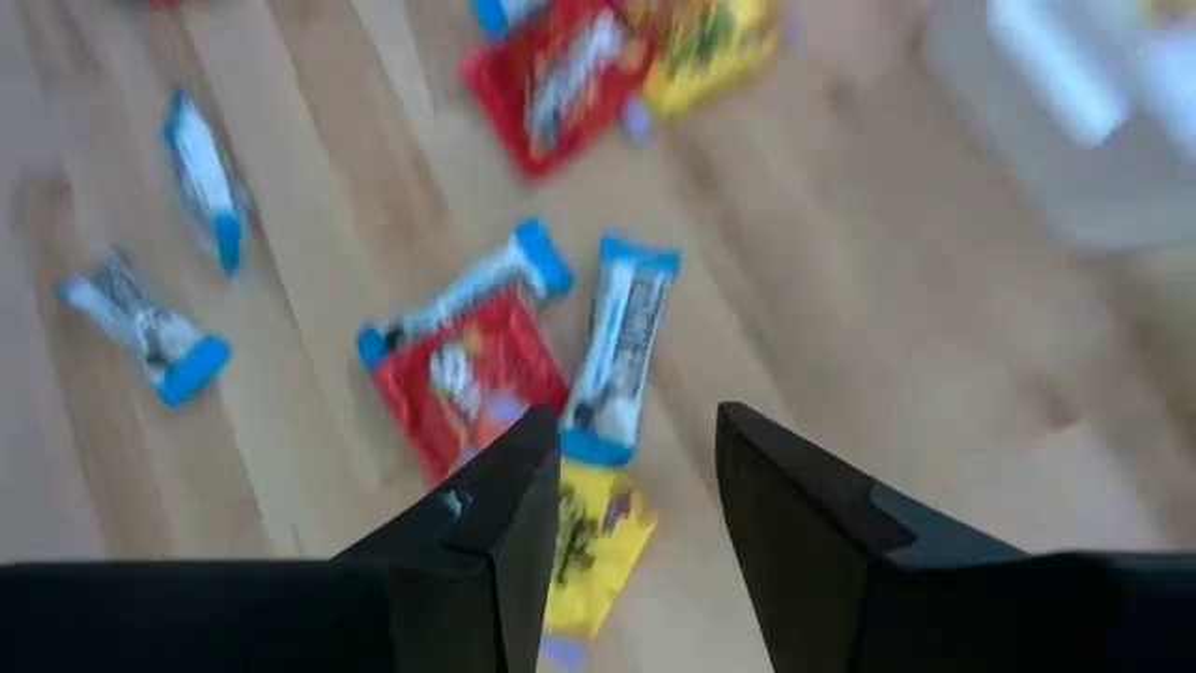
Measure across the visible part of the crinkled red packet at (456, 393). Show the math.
Physical span: about 6.8 cm
Edge pixels: (401, 425), (544, 343)
Apparent span = sqrt((544 - 401)^2 + (425 - 343)^2) = 165 px
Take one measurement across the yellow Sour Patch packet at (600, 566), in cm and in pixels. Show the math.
Physical span: about 6.1 cm
Edge pixels: (593, 633), (611, 470)
Apparent span = sqrt((611 - 593)^2 + (633 - 470)^2) = 164 px
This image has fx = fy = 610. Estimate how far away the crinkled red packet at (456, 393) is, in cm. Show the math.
Distance from the camera = focal length * physical span / apparent span = 610 * 6.8 / 165 = 25.1 cm
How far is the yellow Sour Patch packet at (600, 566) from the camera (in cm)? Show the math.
Distance from the camera = focal length * physical span / apparent span = 610 * 6.1 / 164 = 22.7 cm
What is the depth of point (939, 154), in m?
0.24
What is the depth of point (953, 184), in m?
0.24
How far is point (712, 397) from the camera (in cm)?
24.0
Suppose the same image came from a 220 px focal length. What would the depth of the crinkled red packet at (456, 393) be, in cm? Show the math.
Distance from the camera = focal length * physical span / apparent span = 220 * 6.8 / 165 = 9.1 cm
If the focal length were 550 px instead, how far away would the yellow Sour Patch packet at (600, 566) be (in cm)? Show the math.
Distance from the camera = focal length * physical span / apparent span = 550 * 6.1 / 164 = 20.5 cm
